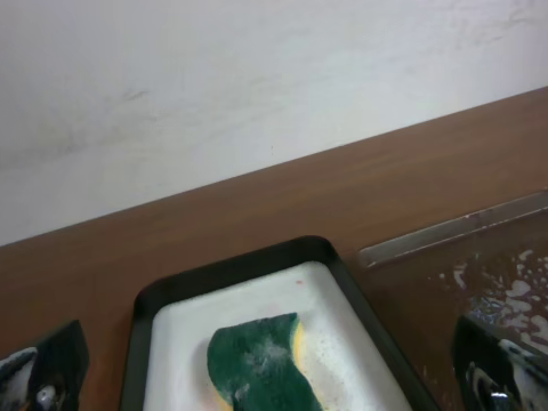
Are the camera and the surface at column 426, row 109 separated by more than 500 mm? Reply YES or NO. YES
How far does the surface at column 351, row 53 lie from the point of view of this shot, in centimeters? 60 cm.
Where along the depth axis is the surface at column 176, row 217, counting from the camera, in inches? It's about 22 in away.
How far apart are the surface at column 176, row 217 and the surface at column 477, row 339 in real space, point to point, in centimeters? Close to 51 cm.
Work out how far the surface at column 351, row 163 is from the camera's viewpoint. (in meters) The camera is 0.59 m from the surface at column 351, row 163.
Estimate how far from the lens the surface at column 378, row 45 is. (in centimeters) 61 cm from the camera.
